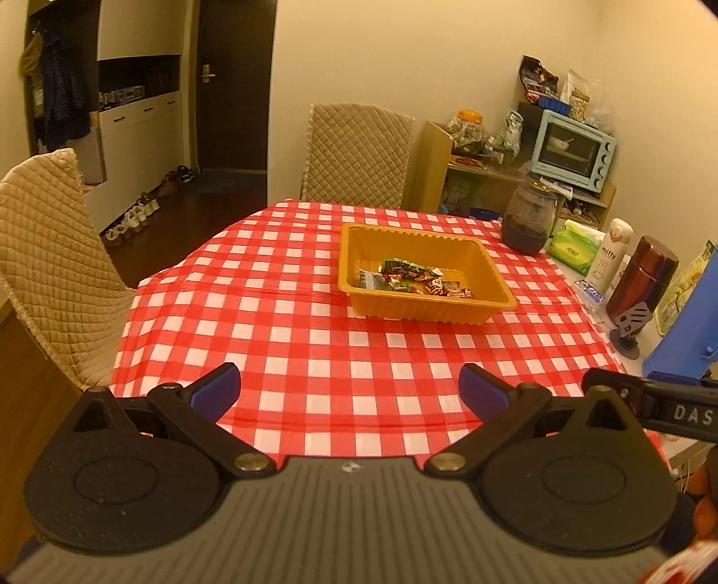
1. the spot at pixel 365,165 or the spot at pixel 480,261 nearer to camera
The spot at pixel 480,261, by the look of it.
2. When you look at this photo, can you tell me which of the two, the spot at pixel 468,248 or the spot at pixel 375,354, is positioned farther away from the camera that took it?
My answer is the spot at pixel 468,248.
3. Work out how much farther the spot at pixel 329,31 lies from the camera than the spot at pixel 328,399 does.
My estimate is 819 millimetres.
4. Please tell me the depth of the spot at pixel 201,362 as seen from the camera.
I'd say 412 millimetres.
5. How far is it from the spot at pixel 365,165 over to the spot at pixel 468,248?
They're about 861 millimetres apart.
